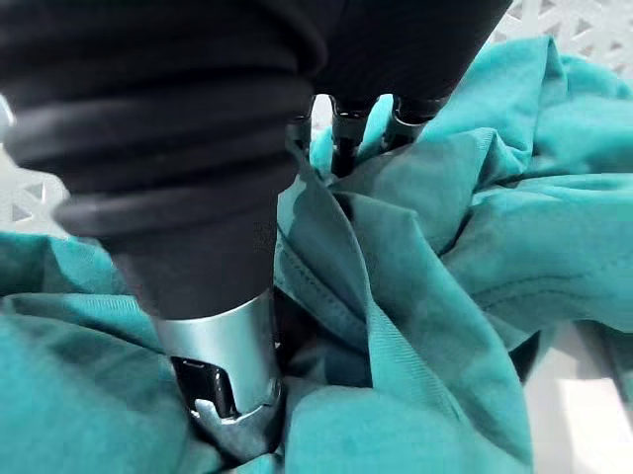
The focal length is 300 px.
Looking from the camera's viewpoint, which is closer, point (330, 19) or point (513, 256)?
point (330, 19)

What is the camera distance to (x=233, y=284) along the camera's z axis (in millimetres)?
61

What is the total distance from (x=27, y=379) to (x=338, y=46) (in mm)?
101

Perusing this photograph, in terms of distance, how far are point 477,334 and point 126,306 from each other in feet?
0.334

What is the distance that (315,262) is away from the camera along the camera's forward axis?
95mm

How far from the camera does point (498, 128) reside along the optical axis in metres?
0.126

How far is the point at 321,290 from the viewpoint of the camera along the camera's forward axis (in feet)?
0.311

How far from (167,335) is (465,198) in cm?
10.4

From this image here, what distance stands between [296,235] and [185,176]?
0.051 m

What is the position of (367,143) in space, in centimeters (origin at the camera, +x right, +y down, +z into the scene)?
(2.5, -4.5, 12.9)

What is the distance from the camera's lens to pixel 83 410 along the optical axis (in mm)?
66

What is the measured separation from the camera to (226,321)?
6.1 cm

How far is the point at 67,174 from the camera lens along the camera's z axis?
4.6 cm

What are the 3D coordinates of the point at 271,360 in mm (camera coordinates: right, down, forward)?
(-9, 26, 69)

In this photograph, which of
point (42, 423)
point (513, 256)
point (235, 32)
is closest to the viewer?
point (235, 32)

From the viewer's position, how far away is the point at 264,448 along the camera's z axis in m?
0.076

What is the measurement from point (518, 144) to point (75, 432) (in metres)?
0.174

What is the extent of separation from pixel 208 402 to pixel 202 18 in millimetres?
70

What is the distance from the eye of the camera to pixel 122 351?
0.077 metres

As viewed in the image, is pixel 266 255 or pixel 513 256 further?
pixel 513 256

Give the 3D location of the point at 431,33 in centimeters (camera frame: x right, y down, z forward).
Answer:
(2.6, -4.6, 6.3)

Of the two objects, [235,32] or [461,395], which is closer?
[235,32]

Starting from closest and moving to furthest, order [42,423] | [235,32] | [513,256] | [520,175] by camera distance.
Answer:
1. [235,32]
2. [42,423]
3. [513,256]
4. [520,175]
